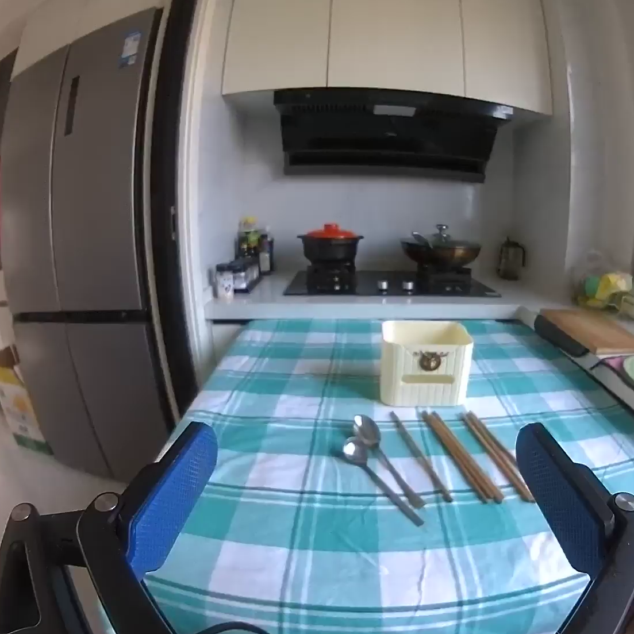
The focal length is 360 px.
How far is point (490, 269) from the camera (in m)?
1.67
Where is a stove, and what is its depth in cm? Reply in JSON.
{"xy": [341, 279], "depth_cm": 132.0}
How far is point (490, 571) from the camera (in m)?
0.30
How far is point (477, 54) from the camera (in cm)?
101.4
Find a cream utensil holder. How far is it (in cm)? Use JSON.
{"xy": [424, 354], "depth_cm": 61.0}
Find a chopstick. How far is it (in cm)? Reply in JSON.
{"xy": [414, 448], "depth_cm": 52.9}
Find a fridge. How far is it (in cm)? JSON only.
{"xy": [98, 378], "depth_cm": 104.4}
